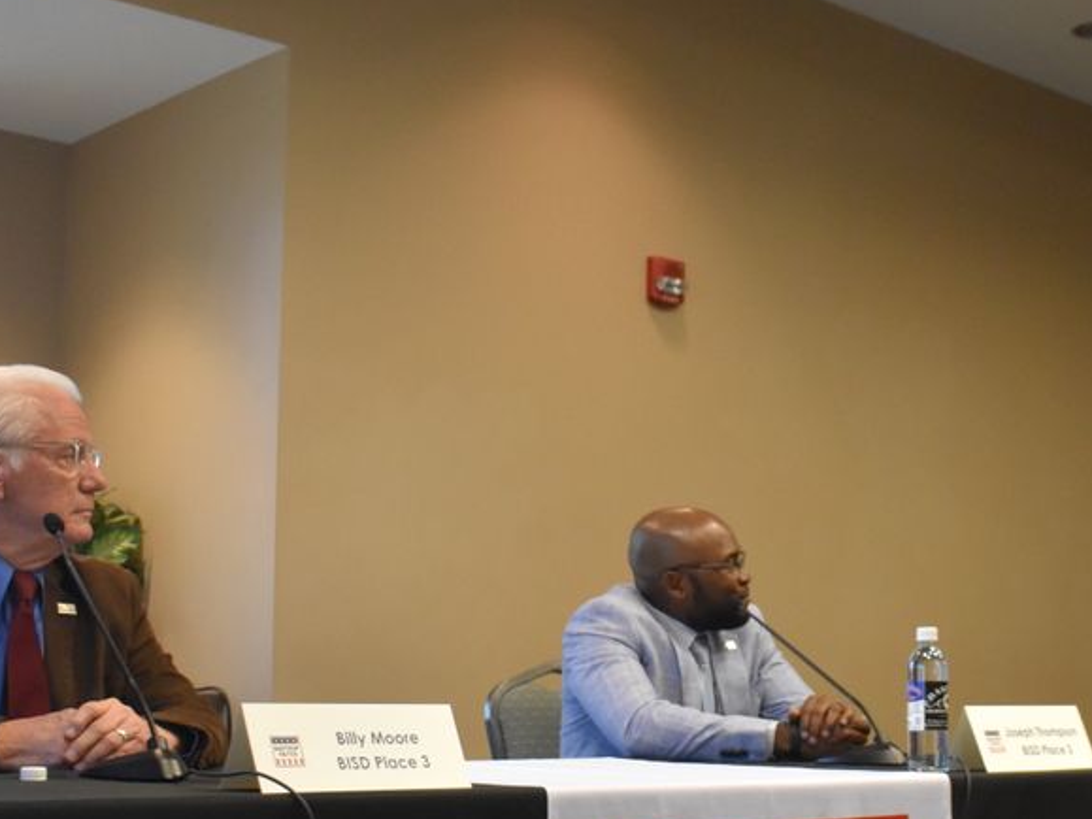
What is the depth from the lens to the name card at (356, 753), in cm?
180.4
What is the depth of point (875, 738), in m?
2.510
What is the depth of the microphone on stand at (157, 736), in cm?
185.4
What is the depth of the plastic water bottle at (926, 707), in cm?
247.3
